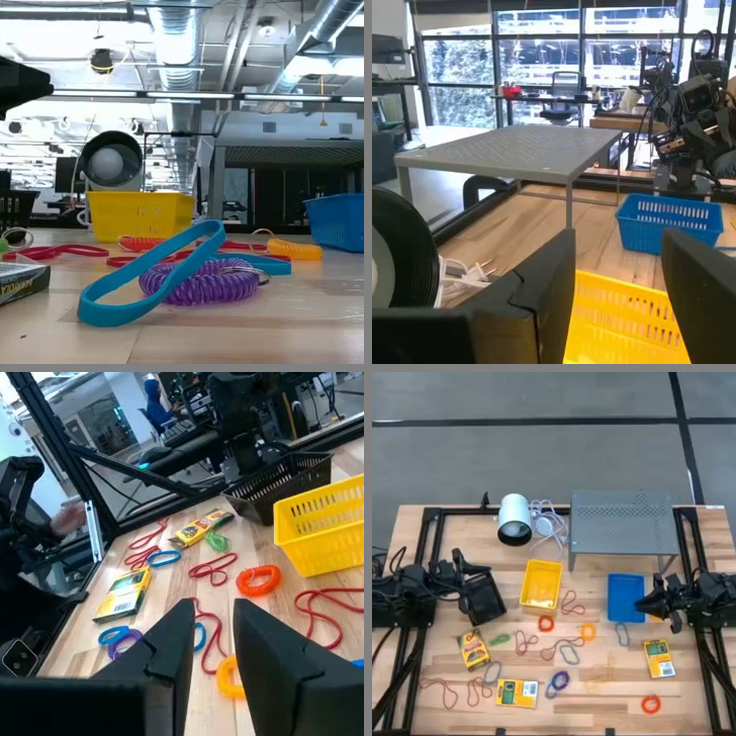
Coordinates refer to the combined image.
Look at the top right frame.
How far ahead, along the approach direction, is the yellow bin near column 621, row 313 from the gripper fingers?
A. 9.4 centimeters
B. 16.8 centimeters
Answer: B.
